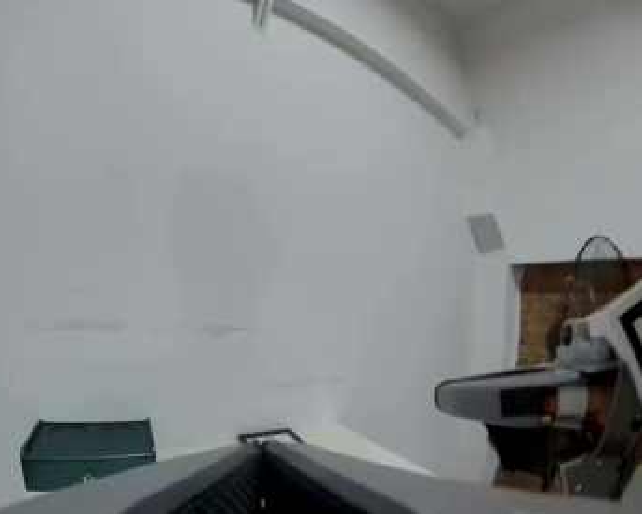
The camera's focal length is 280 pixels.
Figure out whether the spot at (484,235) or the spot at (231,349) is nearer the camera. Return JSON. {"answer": "spot at (231,349)"}
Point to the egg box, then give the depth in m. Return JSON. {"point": null, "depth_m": null}
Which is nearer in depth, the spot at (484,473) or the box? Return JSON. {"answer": "box"}
